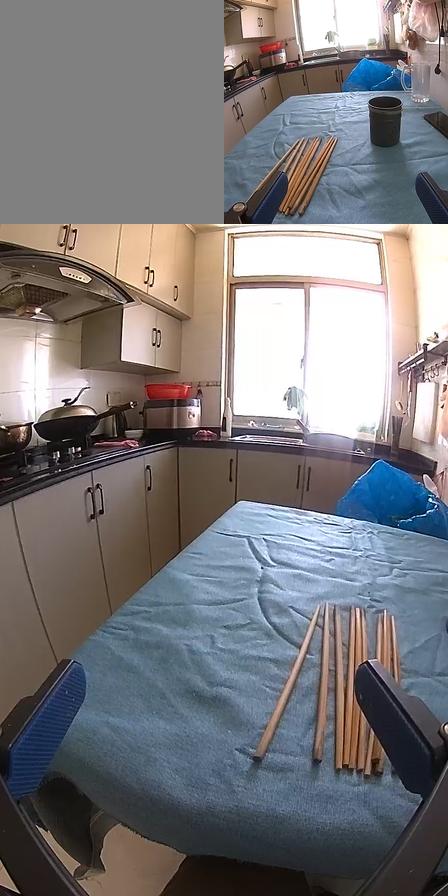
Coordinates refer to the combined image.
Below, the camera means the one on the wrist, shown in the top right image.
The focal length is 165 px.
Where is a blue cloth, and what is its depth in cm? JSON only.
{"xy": [367, 194], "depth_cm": 26.5}
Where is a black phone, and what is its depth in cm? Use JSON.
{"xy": [447, 126], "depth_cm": 41.9}
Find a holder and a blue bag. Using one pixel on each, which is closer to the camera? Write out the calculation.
Holder: pixel (385, 121), depth ≈ 35.3 cm
Blue bag: pixel (370, 76), depth ≈ 99.3 cm
Compare the depths: 35.3 < 99.3
Closer to the camera: holder
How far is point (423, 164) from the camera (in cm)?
31.4
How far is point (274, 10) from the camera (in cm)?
175.2
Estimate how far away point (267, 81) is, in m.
1.520
